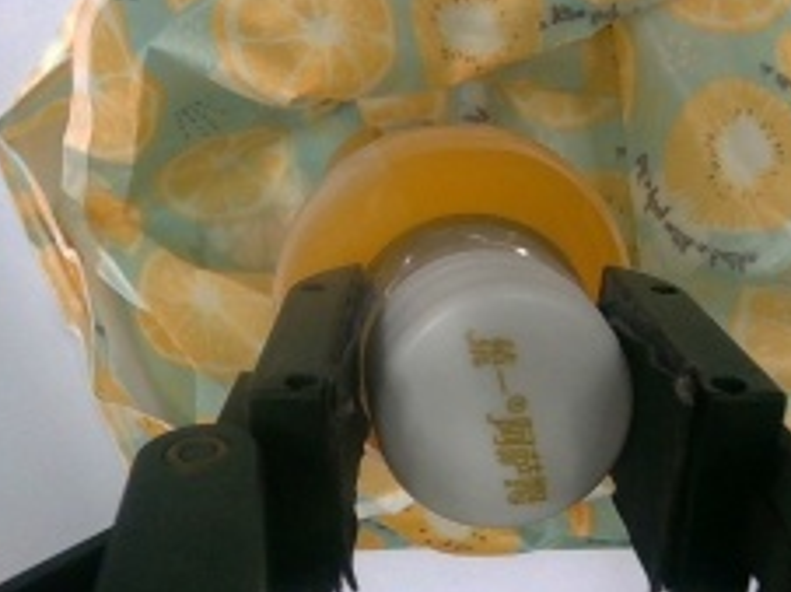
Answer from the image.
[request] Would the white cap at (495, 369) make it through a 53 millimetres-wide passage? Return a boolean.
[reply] true
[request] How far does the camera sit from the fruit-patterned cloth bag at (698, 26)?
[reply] 231 millimetres
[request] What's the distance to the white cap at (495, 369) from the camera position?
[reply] 86 millimetres
